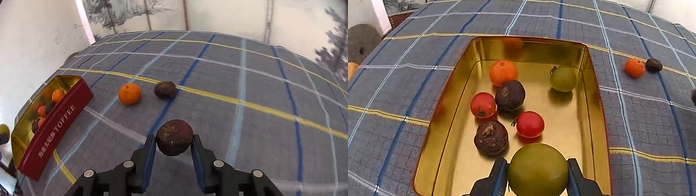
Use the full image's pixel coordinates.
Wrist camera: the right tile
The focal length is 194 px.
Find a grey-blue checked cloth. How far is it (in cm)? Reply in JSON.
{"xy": [660, 138], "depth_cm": 23.5}
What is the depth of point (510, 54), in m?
0.295
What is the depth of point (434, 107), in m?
0.248
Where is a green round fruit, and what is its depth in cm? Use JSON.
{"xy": [538, 173], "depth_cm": 10.0}
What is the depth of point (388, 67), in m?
0.301
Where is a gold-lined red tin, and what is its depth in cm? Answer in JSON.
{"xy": [599, 120], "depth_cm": 20.4}
